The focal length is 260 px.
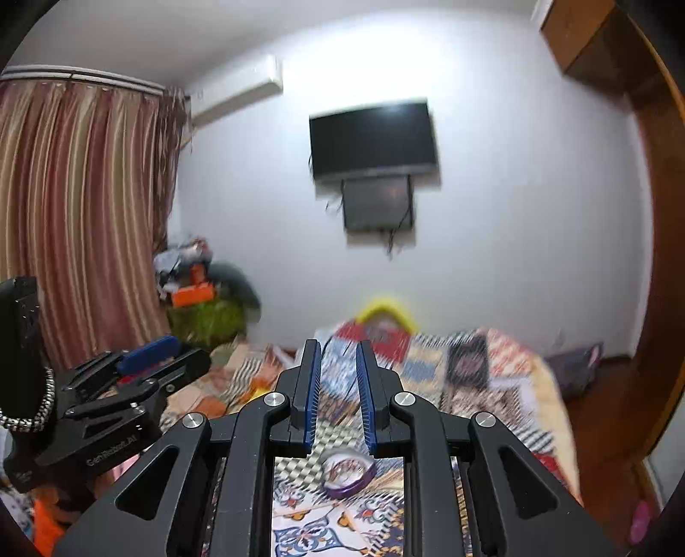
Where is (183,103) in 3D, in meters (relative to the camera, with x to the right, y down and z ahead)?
(-1.337, -1.604, 1.671)

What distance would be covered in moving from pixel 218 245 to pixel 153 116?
1309 millimetres

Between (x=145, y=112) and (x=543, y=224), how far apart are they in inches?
115.40

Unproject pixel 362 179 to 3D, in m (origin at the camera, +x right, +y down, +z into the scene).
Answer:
(0.160, -0.577, 1.394)

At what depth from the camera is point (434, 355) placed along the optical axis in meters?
0.830

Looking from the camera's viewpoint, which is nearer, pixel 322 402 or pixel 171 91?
pixel 322 402

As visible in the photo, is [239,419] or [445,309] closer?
[239,419]

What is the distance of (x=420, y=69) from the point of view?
1.162 metres

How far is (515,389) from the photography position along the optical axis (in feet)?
1.834

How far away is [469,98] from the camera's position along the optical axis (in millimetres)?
1121

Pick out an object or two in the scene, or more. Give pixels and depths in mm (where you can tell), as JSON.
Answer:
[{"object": "striped curtain", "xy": [81, 206]}, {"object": "tin", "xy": [348, 471], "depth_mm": 359}]

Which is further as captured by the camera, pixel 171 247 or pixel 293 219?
pixel 171 247

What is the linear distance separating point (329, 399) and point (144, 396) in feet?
1.977

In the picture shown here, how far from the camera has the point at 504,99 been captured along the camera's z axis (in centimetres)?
103.7

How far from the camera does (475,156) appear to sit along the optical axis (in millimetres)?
1208

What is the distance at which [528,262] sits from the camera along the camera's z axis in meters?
1.224

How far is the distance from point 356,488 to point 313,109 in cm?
184.4

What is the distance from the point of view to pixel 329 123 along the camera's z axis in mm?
1371
